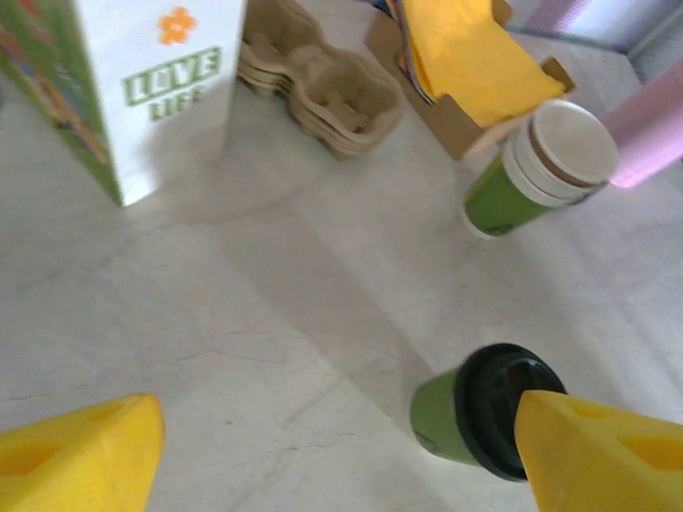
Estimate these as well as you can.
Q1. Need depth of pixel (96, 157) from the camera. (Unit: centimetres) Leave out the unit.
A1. 33.0

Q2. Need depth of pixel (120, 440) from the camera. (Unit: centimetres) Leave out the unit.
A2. 7.6

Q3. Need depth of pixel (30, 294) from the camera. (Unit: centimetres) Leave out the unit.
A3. 31.8

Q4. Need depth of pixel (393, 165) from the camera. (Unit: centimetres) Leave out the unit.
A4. 48.0

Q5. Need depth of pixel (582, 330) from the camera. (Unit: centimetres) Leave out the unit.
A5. 46.8

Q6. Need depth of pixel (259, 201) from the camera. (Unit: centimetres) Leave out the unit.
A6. 40.9

